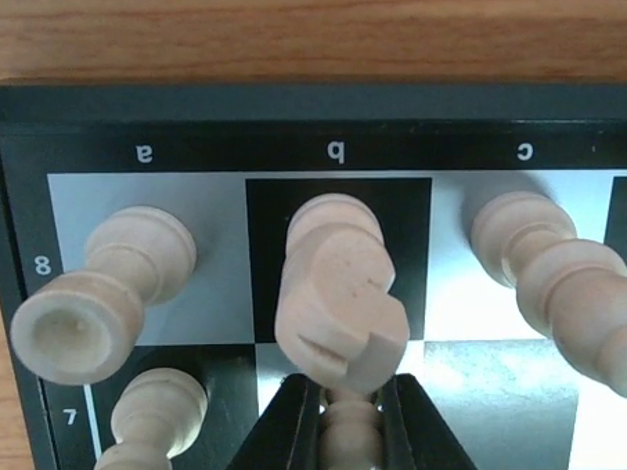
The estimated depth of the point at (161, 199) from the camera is nine centimetres.
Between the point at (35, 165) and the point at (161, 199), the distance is two centimetres.
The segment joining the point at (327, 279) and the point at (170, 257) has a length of three centimetres.
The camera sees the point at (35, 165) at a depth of nine centimetres.
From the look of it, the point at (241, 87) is nine centimetres from the camera.
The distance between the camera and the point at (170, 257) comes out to nine centimetres.
